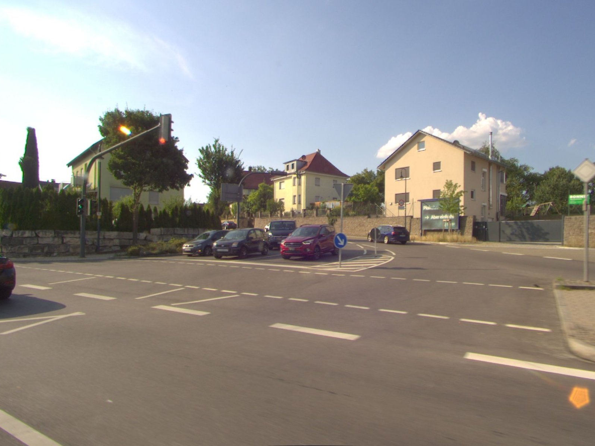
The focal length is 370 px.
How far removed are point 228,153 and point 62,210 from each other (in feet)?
57.8

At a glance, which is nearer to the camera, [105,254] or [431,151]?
[105,254]

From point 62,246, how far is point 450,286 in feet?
77.1

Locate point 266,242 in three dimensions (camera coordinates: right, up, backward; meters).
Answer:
(-1.78, -1.13, -21.43)

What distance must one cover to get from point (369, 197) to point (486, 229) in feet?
78.9

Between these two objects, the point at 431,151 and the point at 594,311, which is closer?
the point at 594,311

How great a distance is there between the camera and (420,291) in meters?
8.81

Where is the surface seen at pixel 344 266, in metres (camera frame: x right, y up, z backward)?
(1.94, -1.71, -14.76)

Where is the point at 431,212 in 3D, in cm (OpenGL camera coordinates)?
(1237, 95, -3326)

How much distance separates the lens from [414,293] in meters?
8.58

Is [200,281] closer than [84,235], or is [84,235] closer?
[200,281]

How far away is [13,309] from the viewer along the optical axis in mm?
7349

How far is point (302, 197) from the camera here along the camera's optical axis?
5689cm

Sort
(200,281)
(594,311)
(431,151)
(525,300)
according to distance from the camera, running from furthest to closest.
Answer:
(431,151) > (200,281) > (525,300) > (594,311)

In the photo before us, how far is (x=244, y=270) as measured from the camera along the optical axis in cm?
1373

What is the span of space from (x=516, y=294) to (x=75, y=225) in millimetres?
25166

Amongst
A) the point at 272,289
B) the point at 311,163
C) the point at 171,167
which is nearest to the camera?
the point at 272,289

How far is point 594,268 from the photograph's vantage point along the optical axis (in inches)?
515

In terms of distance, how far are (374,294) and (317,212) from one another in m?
40.7

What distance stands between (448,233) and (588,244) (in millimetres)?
9192

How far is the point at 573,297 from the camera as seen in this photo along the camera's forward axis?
7659 millimetres

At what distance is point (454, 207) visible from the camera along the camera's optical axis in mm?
29221

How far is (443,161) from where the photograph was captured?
37.6m
